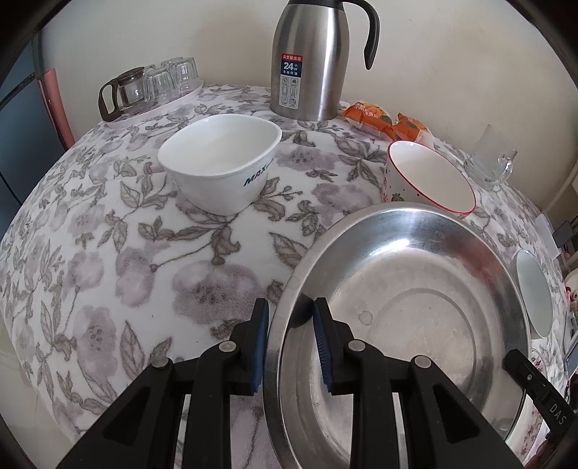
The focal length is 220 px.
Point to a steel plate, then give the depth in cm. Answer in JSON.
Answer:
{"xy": [415, 310], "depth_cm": 14.2}

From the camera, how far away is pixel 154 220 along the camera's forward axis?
0.202 meters

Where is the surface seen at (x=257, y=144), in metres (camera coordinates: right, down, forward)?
(-0.033, -0.112, 0.218)

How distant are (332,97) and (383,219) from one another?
28.2 centimetres

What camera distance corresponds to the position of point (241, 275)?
17.9cm

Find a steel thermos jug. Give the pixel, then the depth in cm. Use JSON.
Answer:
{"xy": [311, 58], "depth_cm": 23.7}

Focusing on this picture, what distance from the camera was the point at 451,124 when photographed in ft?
1.176

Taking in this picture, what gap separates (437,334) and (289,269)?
13.4 centimetres

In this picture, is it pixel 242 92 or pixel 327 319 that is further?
pixel 242 92

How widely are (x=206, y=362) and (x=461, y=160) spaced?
528mm

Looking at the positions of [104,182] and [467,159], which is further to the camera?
[467,159]

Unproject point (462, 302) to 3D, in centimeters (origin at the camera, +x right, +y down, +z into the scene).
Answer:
(15.4, 4.8, 14.6)

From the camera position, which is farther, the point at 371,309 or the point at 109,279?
the point at 109,279

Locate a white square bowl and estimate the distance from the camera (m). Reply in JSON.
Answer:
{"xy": [220, 159], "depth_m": 0.245}

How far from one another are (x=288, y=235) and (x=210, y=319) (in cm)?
10.1

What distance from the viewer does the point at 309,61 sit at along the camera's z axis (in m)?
0.241

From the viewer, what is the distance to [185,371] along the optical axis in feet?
0.220

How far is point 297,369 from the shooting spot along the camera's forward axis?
0.112 metres

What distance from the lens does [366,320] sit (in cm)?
13.7

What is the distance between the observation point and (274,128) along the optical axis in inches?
7.65
